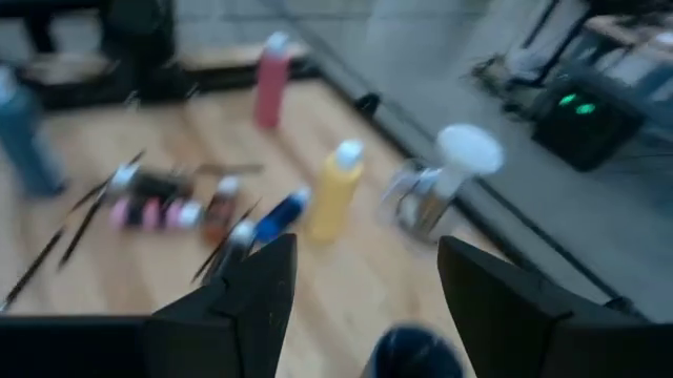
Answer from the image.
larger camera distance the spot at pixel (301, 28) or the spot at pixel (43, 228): the spot at pixel (301, 28)
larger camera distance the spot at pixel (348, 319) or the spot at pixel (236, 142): the spot at pixel (236, 142)
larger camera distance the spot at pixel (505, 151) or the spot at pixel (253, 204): the spot at pixel (505, 151)
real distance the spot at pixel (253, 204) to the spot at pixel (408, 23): 407.7 cm
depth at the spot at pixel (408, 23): 396.2 cm
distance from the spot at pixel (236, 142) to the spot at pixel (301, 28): 290.4 cm
